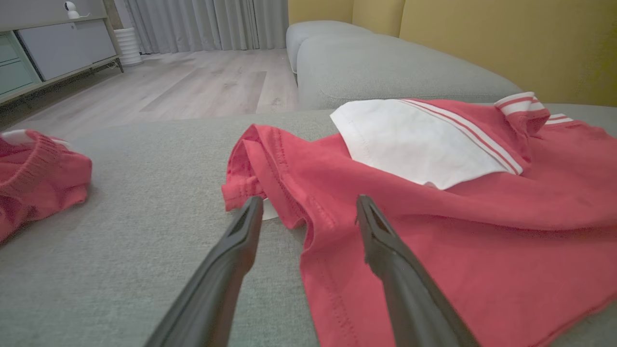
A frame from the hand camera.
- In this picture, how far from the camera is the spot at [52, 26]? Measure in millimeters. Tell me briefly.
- The spot at [52, 26] lies at roughly 1520 mm from the camera.
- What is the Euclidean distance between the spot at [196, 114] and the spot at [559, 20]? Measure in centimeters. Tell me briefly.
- Between the spot at [196, 114] and the spot at [559, 20], the distance is 151.1 cm.
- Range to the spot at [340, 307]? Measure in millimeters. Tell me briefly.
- The camera is separated from the spot at [340, 307] by 126 mm.
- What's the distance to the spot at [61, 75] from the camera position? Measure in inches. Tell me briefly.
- In camera coordinates, the spot at [61, 75] has a depth of 63.5 in.
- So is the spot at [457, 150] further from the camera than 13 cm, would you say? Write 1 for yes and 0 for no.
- 1
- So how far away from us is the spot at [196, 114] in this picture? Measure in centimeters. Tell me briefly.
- Along the camera's viewing axis, the spot at [196, 114] is 135.3 cm out.
